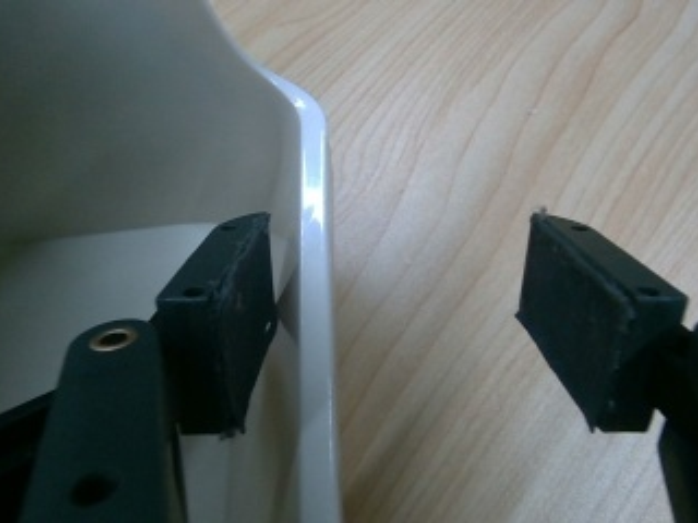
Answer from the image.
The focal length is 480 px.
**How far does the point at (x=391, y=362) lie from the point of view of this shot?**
14.7 cm.

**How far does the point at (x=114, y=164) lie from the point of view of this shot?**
16.9 cm.

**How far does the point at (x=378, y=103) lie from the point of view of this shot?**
19.2 cm.

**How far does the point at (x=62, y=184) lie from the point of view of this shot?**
17.3 cm.

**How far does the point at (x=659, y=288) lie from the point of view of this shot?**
7.2 cm.

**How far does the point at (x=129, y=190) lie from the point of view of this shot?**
17.5 cm.

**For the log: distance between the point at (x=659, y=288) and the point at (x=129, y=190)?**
16.8 cm.

